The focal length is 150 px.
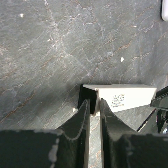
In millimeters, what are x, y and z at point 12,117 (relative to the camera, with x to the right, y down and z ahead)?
(-54, 26, 118)

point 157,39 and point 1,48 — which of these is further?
point 157,39

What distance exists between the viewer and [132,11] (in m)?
0.20

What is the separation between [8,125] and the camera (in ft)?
0.39

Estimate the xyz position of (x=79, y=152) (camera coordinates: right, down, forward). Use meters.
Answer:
(-0.002, 0.028, 0.062)

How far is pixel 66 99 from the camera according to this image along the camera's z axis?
151 millimetres

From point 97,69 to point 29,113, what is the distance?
0.09 m

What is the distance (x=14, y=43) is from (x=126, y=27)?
147 mm

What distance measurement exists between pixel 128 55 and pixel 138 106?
0.243 ft

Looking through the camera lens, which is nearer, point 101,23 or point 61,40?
point 61,40

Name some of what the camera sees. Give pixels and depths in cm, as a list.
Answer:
- dark end cap (89, 93): 14.9 cm

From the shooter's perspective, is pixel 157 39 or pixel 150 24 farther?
pixel 157 39

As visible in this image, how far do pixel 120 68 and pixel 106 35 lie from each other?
53 millimetres

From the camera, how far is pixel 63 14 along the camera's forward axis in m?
0.13

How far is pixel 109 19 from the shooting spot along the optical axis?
17.2 cm

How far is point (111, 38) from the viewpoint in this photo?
0.595 feet

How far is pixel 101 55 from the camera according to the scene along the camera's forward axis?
0.17 m

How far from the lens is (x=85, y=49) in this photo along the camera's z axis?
0.15m
